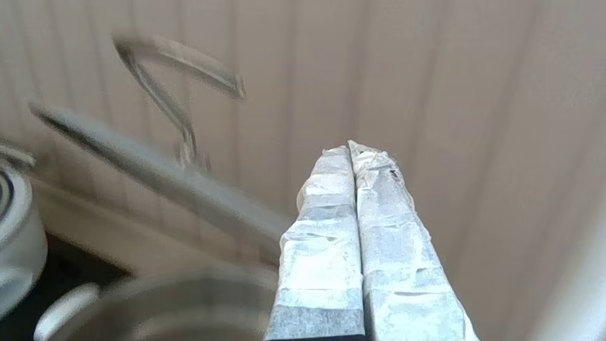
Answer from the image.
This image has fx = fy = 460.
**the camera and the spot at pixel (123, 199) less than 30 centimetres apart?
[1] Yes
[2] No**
[2] No

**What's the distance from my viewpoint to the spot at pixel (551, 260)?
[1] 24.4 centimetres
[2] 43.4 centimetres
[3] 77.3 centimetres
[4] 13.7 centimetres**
[2] 43.4 centimetres

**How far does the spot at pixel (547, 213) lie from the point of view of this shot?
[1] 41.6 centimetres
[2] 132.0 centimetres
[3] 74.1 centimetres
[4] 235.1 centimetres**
[1] 41.6 centimetres

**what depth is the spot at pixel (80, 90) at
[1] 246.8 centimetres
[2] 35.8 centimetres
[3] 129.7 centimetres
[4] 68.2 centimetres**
[4] 68.2 centimetres

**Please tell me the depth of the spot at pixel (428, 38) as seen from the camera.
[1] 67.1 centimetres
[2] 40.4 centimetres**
[2] 40.4 centimetres

